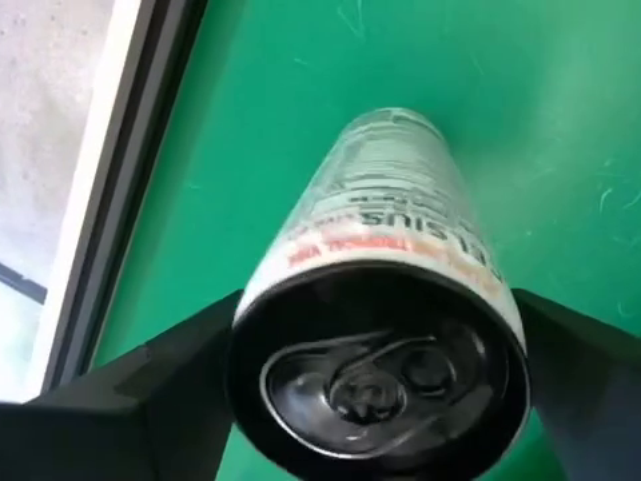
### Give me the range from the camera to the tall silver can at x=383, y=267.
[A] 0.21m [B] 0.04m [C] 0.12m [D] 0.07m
[D] 0.07m

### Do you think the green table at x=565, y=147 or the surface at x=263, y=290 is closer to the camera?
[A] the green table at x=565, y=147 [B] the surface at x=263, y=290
[B] the surface at x=263, y=290

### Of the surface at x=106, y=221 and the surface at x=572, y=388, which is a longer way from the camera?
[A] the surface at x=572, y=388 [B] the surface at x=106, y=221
[B] the surface at x=106, y=221

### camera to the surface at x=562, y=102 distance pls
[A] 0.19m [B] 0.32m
[A] 0.19m

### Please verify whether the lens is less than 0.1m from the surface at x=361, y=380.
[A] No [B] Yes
[B] Yes

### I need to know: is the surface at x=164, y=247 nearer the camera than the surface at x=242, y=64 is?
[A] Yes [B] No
[B] No

